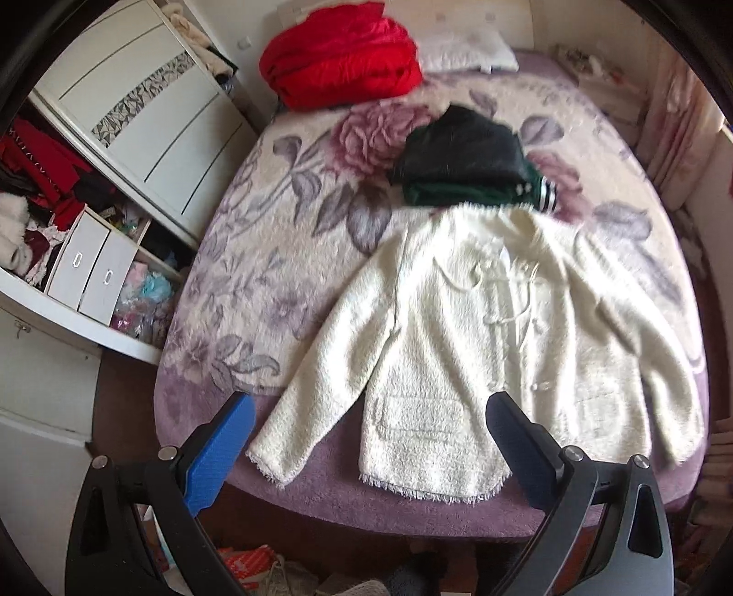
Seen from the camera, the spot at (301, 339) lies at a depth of 57 cm.
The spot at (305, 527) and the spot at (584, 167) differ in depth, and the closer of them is the spot at (584, 167).
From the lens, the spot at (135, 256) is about 110 cm away.
